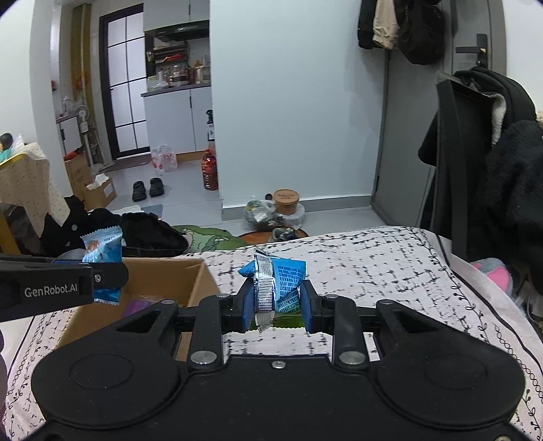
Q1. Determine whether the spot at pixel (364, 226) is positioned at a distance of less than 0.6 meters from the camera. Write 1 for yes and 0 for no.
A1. 0

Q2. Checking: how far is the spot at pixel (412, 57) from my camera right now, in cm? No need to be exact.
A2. 80 centimeters

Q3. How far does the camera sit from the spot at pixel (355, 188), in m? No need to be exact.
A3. 1.53 meters

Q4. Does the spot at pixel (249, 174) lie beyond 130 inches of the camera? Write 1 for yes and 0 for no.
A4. 0

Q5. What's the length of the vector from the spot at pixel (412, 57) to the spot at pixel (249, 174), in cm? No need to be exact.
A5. 104 centimeters

